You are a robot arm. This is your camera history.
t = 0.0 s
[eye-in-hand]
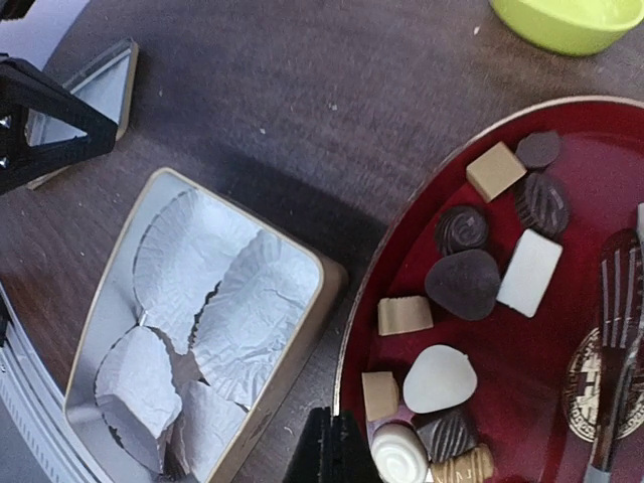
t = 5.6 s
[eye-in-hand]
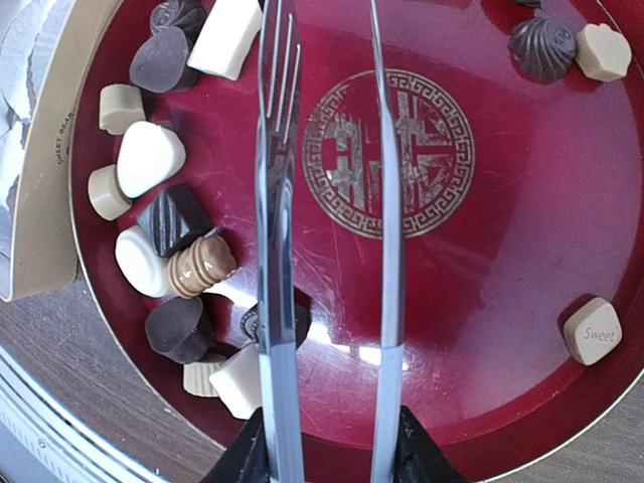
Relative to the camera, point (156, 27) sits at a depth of 0.123 m.
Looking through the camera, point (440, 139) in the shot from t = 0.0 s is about 0.180 m away.
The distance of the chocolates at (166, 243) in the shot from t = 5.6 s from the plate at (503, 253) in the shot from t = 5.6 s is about 0.141 m.
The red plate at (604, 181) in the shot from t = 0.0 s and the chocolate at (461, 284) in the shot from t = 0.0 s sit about 0.108 m from each other.
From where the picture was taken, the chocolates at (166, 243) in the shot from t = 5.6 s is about 0.135 m away.
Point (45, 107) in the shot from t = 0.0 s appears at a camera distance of 0.118 m.
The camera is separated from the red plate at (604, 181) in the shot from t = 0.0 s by 0.144 m.
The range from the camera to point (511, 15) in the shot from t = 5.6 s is 0.113 m.
